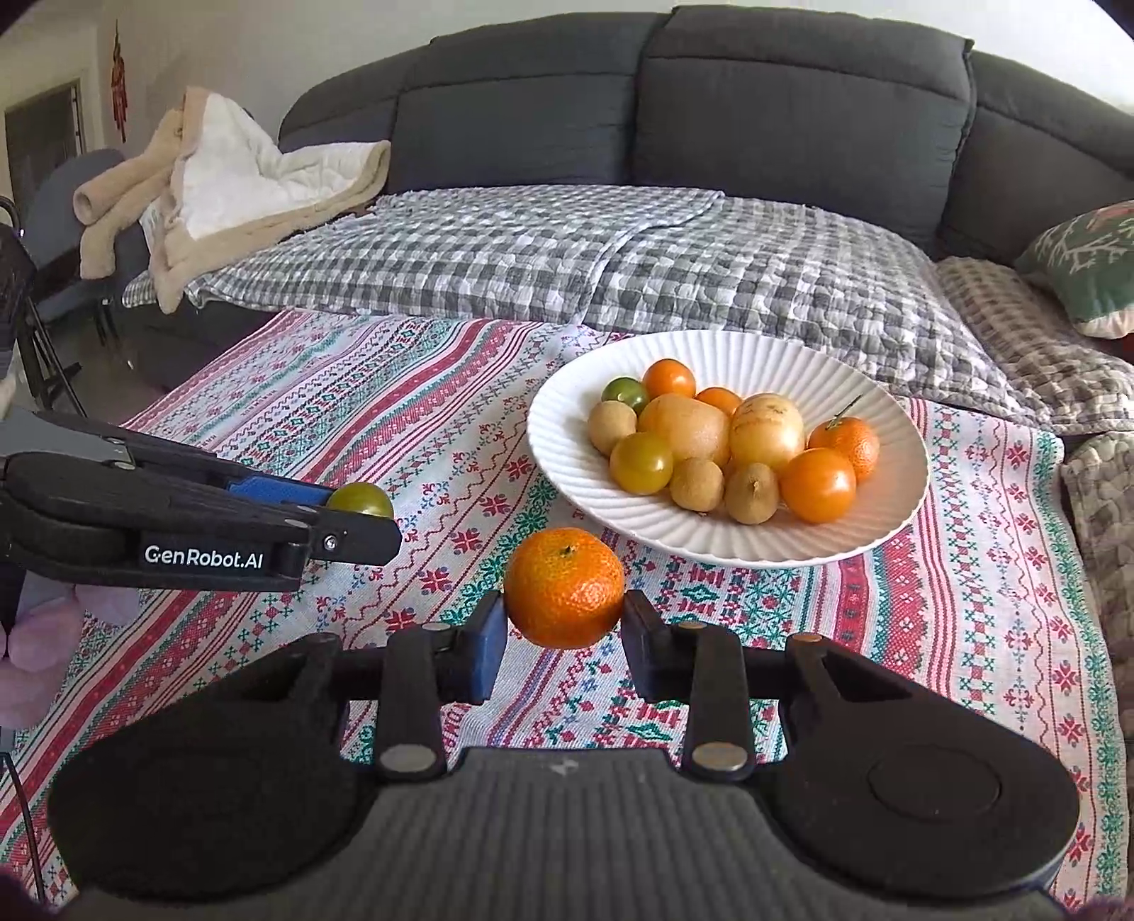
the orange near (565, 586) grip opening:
1.2in
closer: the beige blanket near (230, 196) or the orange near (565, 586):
the orange
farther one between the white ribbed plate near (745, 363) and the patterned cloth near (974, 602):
the white ribbed plate
